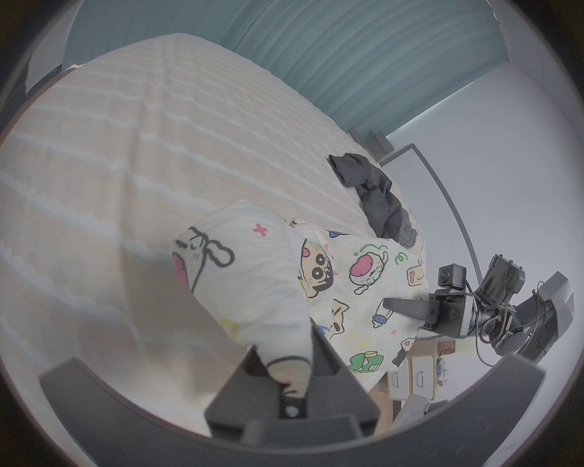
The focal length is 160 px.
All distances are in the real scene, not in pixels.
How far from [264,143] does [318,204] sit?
0.190 m

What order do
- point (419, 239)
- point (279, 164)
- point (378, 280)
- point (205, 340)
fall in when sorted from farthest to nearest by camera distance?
point (419, 239), point (279, 164), point (378, 280), point (205, 340)

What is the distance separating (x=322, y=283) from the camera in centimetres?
15.4

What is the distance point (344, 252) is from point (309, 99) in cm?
149.0

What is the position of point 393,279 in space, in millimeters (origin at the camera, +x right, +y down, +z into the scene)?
(147, 66, 197)

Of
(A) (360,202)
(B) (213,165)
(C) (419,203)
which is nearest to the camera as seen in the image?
(B) (213,165)

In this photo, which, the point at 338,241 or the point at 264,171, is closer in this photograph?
the point at 338,241

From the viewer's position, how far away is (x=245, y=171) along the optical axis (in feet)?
0.842

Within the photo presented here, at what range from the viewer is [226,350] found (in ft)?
0.418

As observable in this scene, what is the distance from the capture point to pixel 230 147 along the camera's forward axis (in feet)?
0.833

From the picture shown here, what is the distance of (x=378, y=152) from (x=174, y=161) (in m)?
1.954

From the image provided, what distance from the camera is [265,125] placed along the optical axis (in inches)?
14.40

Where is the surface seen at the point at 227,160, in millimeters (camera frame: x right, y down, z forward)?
(-107, -122, 240)

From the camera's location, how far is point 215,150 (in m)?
0.230

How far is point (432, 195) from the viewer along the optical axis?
1040mm

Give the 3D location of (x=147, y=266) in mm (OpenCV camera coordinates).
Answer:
(-137, 32, 116)

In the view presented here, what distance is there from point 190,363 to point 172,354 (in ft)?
0.061

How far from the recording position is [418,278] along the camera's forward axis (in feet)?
0.639

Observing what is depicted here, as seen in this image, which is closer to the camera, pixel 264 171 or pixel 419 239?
pixel 264 171

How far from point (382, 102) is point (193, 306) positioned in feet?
6.468

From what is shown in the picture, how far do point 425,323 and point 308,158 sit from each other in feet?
1.518

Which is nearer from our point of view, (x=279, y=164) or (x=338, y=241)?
(x=338, y=241)

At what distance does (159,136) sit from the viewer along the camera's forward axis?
168 mm
